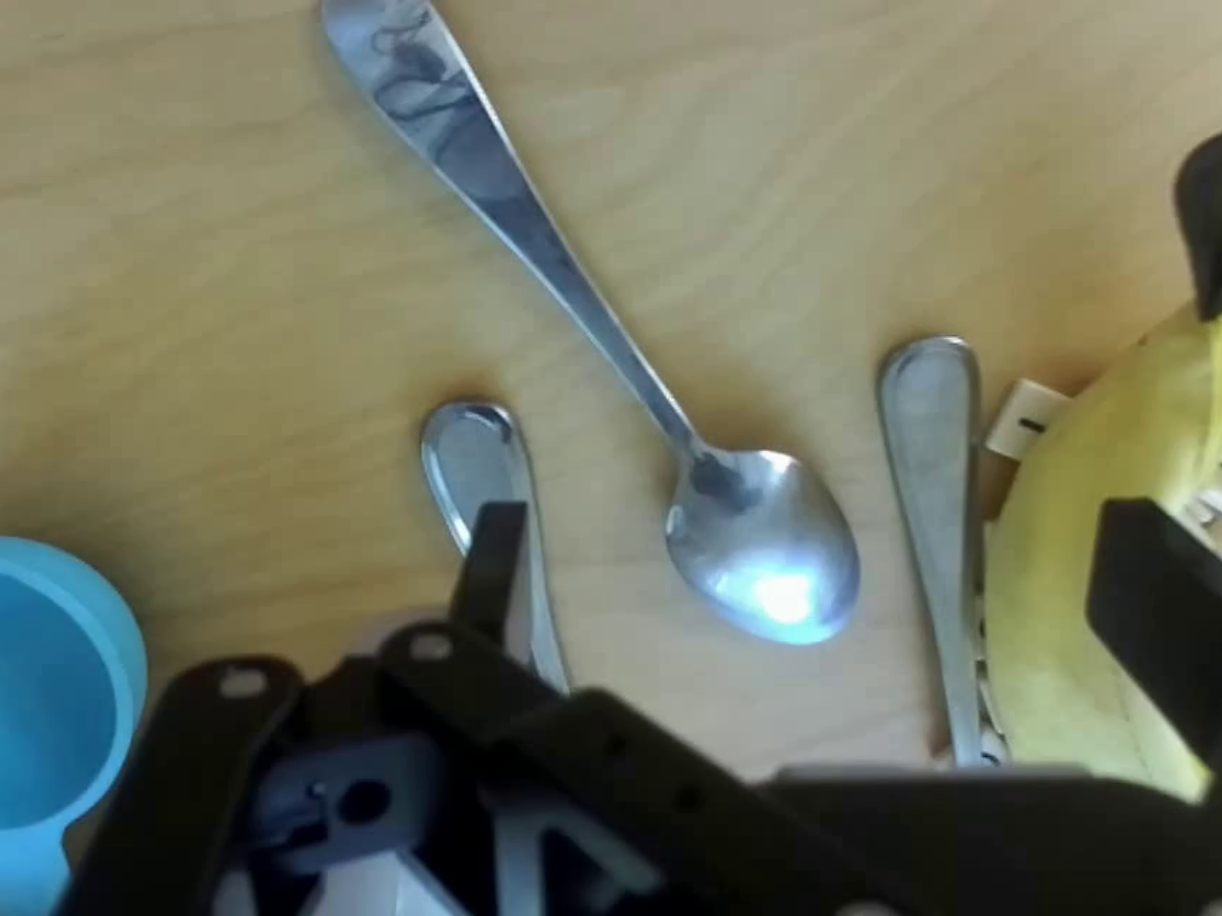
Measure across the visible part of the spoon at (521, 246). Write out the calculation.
Real size ≈ 19.3 cm
Endpoints: (323, 1), (835, 632)
Size in pixels = sqrt((835 - 323)^2 + (632 - 1)^2) = 813 px
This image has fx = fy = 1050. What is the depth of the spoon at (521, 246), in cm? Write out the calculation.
Distance from the camera = focal length * real size / size in pixels = 1050 * 19.3 / 813 = 24.9 cm
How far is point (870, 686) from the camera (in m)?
0.286
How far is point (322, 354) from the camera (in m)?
0.253
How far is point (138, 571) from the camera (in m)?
0.270
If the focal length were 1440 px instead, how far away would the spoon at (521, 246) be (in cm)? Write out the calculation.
Distance from the camera = focal length * real size / size in pixels = 1440 * 19.3 / 813 = 34.2 cm
